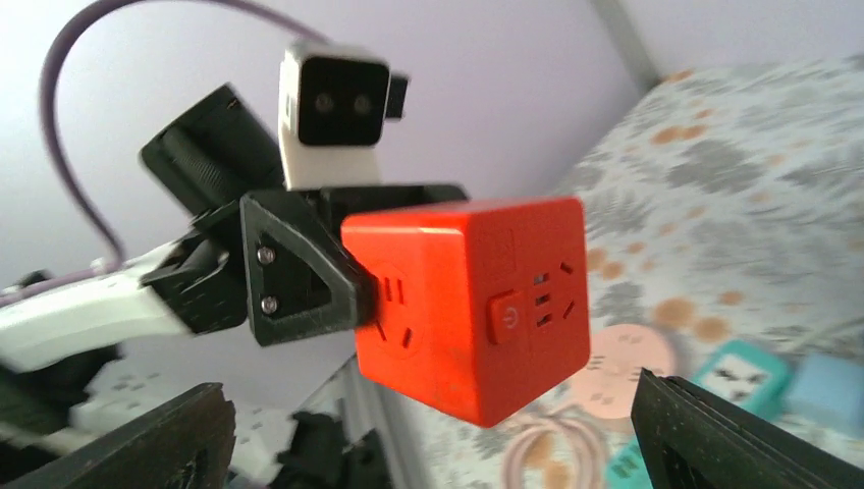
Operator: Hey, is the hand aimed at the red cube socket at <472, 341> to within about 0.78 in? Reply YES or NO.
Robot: YES
